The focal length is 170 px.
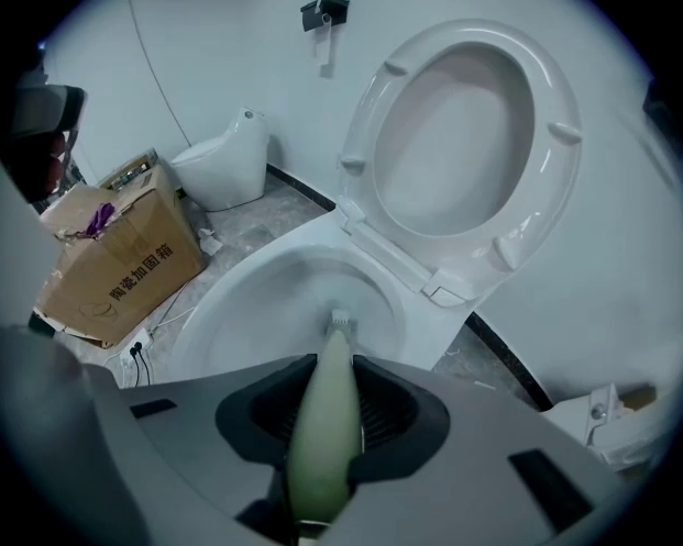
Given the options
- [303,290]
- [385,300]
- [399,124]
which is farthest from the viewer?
[303,290]

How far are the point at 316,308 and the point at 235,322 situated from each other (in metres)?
0.22

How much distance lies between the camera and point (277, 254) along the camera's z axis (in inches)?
12.17

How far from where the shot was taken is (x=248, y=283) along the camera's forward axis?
0.921ft

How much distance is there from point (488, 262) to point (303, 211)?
1.05 m

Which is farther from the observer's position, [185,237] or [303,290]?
[185,237]

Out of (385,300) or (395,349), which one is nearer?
(395,349)

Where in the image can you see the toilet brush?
(325, 430)

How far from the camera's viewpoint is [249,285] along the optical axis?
283 millimetres

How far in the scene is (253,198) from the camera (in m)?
1.07

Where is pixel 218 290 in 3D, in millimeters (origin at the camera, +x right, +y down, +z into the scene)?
(-213, 30, 247)

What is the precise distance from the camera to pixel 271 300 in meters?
0.34

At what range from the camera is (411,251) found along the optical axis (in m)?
0.28

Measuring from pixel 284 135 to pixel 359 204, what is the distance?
3.702ft

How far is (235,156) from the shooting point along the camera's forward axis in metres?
0.77

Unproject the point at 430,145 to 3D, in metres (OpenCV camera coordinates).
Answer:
(0.153, -0.218, 0.225)

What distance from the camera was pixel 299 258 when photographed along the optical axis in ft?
1.12

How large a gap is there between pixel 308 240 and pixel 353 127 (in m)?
0.24
